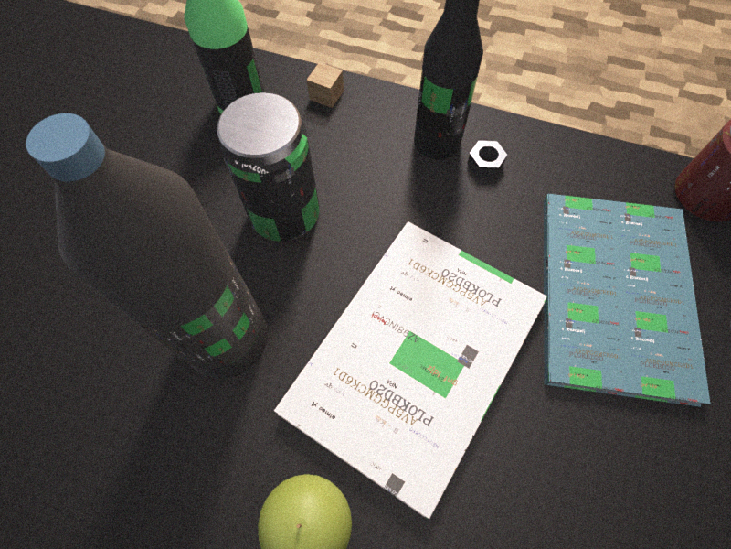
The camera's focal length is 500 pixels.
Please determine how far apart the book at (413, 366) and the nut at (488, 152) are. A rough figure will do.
11 inches
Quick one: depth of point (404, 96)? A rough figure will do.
26 inches
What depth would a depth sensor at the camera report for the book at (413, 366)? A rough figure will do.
19 inches
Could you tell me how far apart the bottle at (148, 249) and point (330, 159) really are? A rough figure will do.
14 inches
